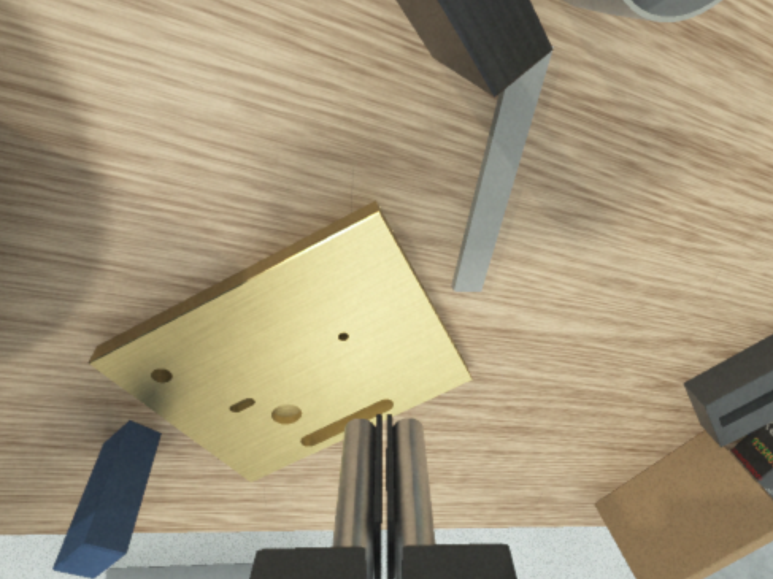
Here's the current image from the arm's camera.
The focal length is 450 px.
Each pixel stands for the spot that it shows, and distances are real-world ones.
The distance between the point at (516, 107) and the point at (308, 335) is 4.8 inches.
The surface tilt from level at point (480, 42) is 0 deg.
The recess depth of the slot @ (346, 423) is 0.3 inches.
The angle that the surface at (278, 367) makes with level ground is 0 deg.
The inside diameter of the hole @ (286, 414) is 0.6 inches.
